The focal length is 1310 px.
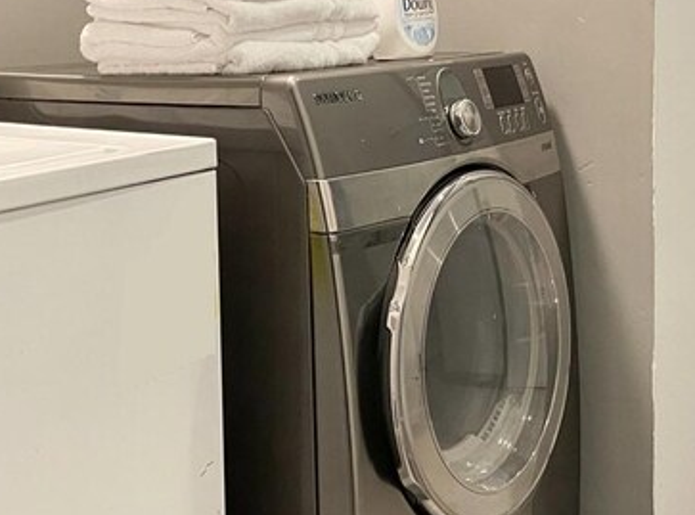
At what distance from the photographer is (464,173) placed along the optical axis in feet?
6.06

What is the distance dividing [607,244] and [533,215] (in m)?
0.24

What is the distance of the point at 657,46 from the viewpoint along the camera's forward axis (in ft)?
6.70

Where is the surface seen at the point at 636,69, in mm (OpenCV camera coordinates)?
(460, -298, 2050)

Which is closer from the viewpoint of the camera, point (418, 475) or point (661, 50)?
point (418, 475)

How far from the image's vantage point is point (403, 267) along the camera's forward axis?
1.69m

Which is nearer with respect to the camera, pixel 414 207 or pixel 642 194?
pixel 414 207

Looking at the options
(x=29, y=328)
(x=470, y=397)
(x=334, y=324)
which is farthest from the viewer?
(x=470, y=397)

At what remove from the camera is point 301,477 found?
1.69 meters

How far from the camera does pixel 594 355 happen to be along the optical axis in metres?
2.19

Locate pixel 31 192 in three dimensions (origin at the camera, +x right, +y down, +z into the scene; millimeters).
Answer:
(-312, -65, 1306)

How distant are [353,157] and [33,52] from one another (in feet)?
3.06

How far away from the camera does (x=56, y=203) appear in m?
1.34

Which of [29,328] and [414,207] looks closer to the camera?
[29,328]

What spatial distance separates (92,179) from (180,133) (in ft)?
1.25

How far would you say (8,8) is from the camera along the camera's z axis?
7.49 feet

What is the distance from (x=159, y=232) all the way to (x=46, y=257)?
0.56 ft

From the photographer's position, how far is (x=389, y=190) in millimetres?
1696

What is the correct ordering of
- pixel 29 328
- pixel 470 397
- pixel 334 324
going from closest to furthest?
pixel 29 328
pixel 334 324
pixel 470 397

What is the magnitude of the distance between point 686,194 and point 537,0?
415 mm

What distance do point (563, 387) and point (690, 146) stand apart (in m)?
0.48

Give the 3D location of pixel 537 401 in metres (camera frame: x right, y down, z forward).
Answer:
(0.29, 0.22, 2.01)

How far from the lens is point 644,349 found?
213 cm
